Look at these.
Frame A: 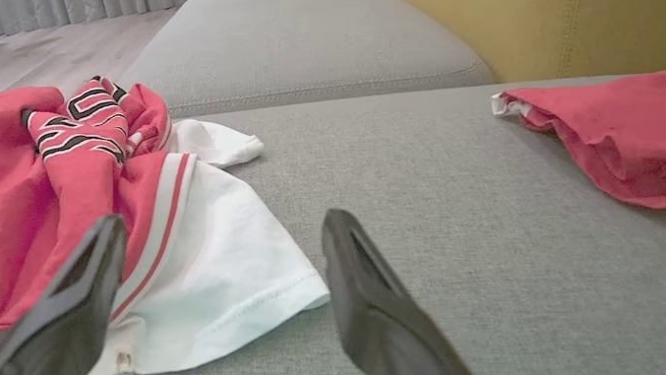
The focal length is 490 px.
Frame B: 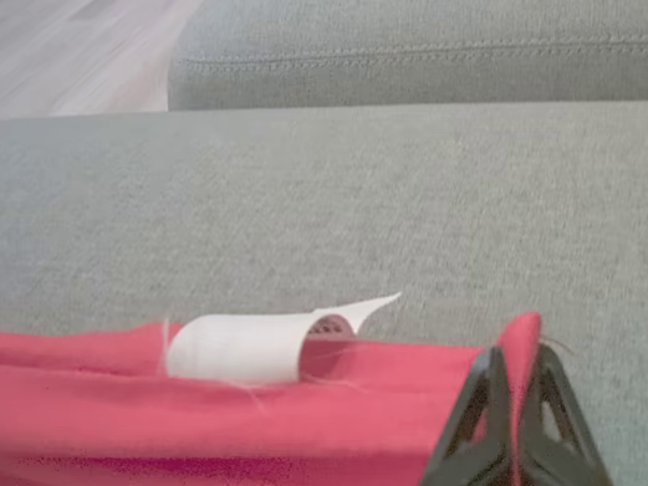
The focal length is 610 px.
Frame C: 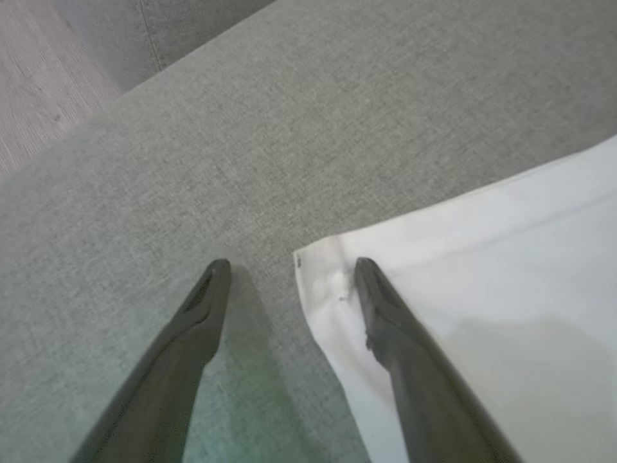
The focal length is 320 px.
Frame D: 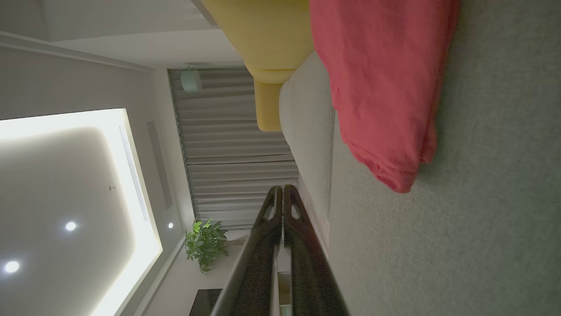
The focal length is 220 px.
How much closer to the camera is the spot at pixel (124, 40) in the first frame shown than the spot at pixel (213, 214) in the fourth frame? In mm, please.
1555 mm
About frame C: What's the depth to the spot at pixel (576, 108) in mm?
110 mm
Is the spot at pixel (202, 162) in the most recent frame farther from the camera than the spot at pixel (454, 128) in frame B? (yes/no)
Yes
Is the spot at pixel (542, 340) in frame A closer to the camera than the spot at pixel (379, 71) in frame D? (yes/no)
No
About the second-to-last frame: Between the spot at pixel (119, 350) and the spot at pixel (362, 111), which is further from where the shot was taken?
The spot at pixel (362, 111)
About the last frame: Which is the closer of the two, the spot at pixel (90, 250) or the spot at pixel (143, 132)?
The spot at pixel (90, 250)
